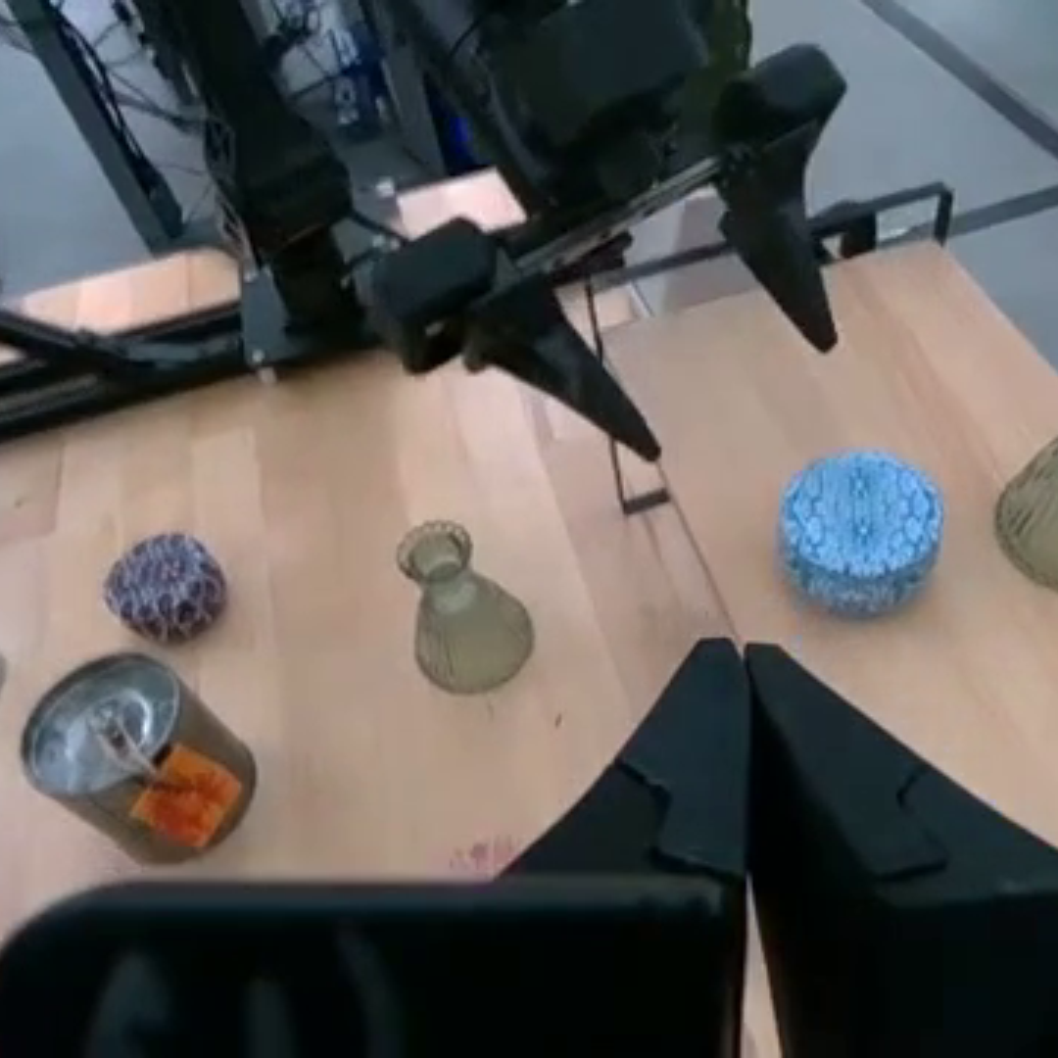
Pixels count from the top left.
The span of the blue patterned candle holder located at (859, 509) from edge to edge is 5.9cm.
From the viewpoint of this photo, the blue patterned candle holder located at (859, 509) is 36.4cm away.
